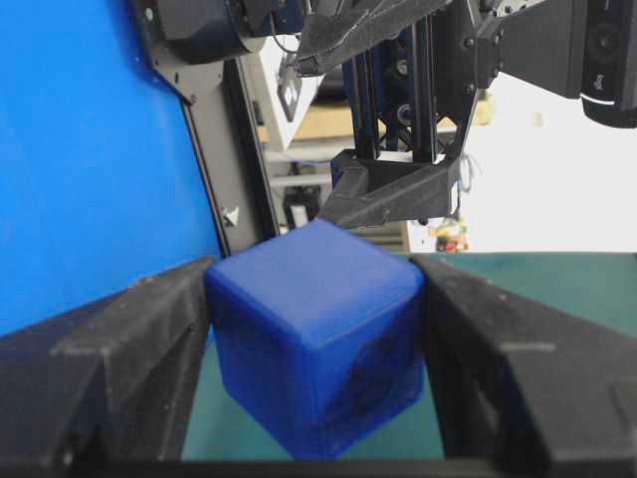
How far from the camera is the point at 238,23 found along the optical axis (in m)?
0.640

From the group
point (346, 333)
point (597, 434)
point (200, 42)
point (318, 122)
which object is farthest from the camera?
point (318, 122)

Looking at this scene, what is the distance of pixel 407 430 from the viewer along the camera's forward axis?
2.095 ft

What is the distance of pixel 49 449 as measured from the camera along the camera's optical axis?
0.264 ft

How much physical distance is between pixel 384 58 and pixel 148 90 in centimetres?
38.1

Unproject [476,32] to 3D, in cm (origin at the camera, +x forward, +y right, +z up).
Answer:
(31.1, 7.8, 10.4)

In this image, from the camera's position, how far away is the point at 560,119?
297.9 cm

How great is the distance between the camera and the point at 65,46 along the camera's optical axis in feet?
1.711

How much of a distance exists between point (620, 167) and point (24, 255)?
2.979 metres

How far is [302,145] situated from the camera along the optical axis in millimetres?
2971

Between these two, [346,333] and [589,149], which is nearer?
[346,333]

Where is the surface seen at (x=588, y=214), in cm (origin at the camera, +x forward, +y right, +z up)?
(306.4, 129.9, 15.7)

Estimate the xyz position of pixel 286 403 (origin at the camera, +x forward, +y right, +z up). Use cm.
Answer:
(13.5, -0.6, -3.2)

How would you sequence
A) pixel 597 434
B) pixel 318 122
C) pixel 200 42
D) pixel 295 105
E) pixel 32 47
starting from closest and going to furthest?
pixel 597 434, pixel 32 47, pixel 200 42, pixel 295 105, pixel 318 122

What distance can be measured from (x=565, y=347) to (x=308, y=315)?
50mm

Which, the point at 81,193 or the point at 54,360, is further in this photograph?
the point at 81,193

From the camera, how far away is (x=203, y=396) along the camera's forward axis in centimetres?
68.4

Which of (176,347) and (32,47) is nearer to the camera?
(176,347)

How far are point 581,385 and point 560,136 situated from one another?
3.171m

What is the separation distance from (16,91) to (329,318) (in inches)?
16.75

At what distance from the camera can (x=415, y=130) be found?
12.91 inches

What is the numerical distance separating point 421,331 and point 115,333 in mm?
67

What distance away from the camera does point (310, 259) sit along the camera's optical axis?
0.144 metres
